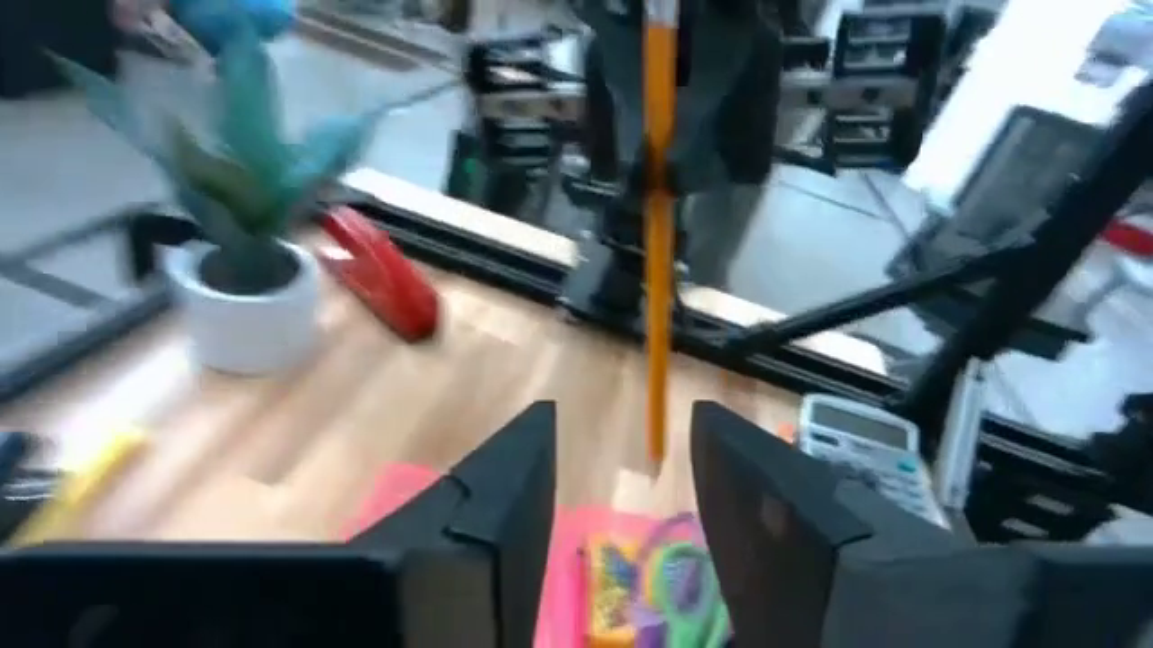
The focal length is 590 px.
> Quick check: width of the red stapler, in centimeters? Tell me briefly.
Probably around 6.1 centimetres.
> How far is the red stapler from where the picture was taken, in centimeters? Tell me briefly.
That's 57.2 centimetres.
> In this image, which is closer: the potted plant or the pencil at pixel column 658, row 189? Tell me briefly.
Should be the pencil.
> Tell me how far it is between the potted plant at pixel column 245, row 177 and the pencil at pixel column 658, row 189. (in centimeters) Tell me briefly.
It comes to 29.7 centimetres.
